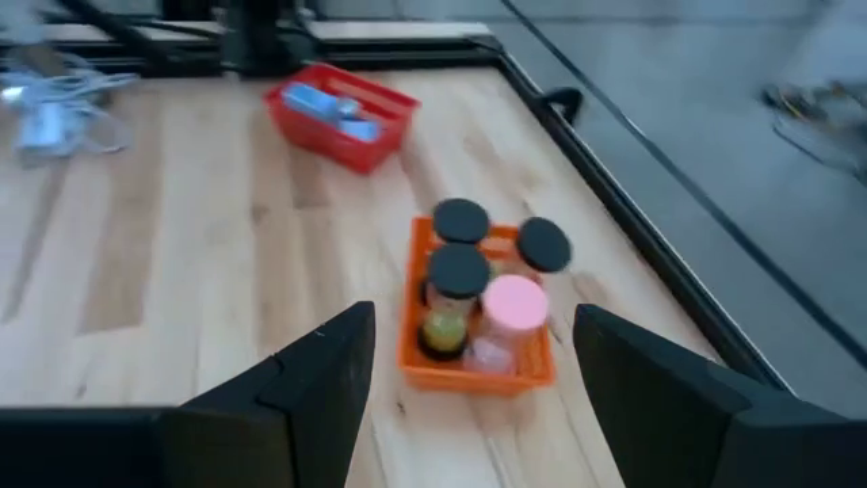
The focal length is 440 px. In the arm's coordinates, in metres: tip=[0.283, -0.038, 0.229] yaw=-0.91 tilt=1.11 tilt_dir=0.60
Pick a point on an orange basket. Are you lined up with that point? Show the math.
Orange basket: at (474, 357)
Spot straight below the gripper: below the image
Error right in the image ≈ 0.047 m
Error up in the image ≈ 0.113 m
Image right, in the arm's axes = (cos(yaw), sin(yaw)) = (cos(-0.91), sin(-0.91)) = (0.614, -0.790)
Image up, in the arm's axes = (-sin(yaw), cos(yaw)) = (0.790, 0.614)
Move = error right · image right + error up · image up = 0.047 · (0.614, -0.790) + 0.113 · (0.790, 0.614) = (0.118, 0.032) m
Target = tip + move = (0.283, -0.038) + (0.118, 0.032) = (0.401, -0.006) m
Distance to move = √(0.118² + 0.032²) = 0.122 m
Lined up (within 0.02 m)? 0.122 ≥ 0.02, so no
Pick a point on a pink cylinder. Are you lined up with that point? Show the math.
Pink cylinder: at (515, 304)
Spot straight below the gripper: below the image
Error right in the image ≈ 0.061 m
Error up in the image ≈ 0.113 m
Image right, in the arm's axes = (cos(yaw), sin(yaw)) = (cos(-0.91), sin(-0.91)) = (0.614, -0.790)
Image up, in the arm's axes = (-sin(yaw), cos(yaw)) = (0.790, 0.614)
Move = error right · image right + error up · image up = 0.061 · (0.614, -0.790) + 0.113 · (0.790, 0.614) = (0.127, 0.021) m
Target = tip + move = (0.283, -0.038) + (0.127, 0.021) = (0.410, -0.017) m
Distance to move = √(0.127² + 0.021²) = 0.129 m
Lined up (within 0.02 m)? 0.129 ≥ 0.02, so no
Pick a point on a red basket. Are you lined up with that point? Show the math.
Red basket: at (339, 110)
Spot straight below the gripper: below the image
Error right in the image ≈ -0.096 m
Error up in the image ≈ 0.381 m
Image right, in the arm's axes = (cos(yaw), sin(yaw)) = (cos(-0.91), sin(-0.91)) = (0.614, -0.790)
Image up, in the arm's axes = (-sin(yaw), cos(yaw)) = (0.790, 0.614)
Move = error right · image right + error up · image up = -0.096 · (0.614, -0.790) + 0.381 · (0.790, 0.614) = (0.242, 0.310) m
Target = tip + move = (0.283, -0.038) + (0.242, 0.310) = (0.525, 0.272) m
Distance to move = √(0.242² + 0.310²) = 0.393 m
Lined up (within 0.02 m)? 0.393 ≥ 0.02, so no
